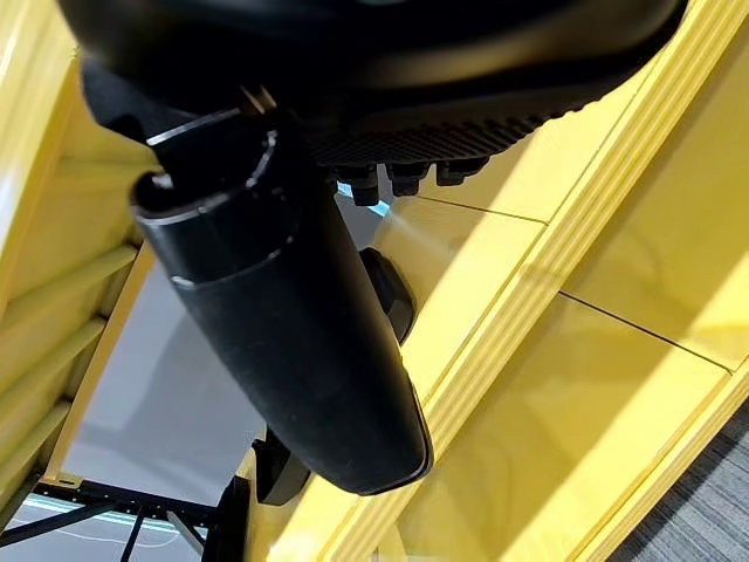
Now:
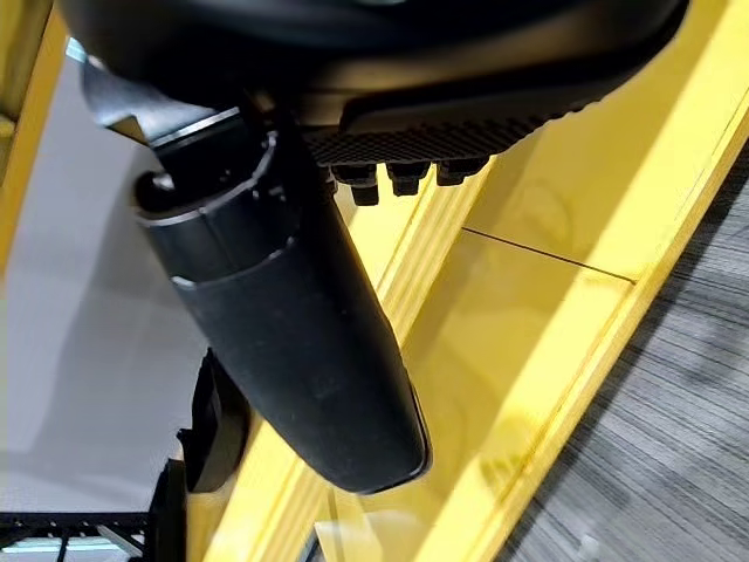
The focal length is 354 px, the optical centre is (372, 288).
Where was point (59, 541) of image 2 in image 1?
[134, 518]
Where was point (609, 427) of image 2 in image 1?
[687, 522]
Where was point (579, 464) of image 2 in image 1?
[647, 554]
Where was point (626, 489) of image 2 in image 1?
out of view
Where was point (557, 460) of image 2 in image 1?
[622, 545]
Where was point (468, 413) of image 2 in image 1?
[530, 477]
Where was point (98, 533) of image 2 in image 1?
[167, 518]
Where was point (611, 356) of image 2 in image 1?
[700, 442]
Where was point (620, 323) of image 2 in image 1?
[713, 413]
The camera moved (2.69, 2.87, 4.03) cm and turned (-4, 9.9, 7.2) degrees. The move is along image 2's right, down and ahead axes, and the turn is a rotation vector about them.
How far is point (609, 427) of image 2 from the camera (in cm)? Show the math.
In image 1: (687, 522)
Lens distortion: small
Without the rotation = (687, 522) rotated by (4, -9.9, -7.2) degrees = (603, 431)
Shift in x = 603 - 609 = -6 px, too small to triangulate
Estimated depth ≈ 64.7 cm
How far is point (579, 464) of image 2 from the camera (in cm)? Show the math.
In image 1: (647, 554)
Lens distortion: small
Without the rotation = (647, 554) rotated by (4, -9.9, -7.2) degrees = (575, 464)
Shift in x = 575 - 579 = -4 px, too small to triangulate
Estimated depth ≈ 66.5 cm
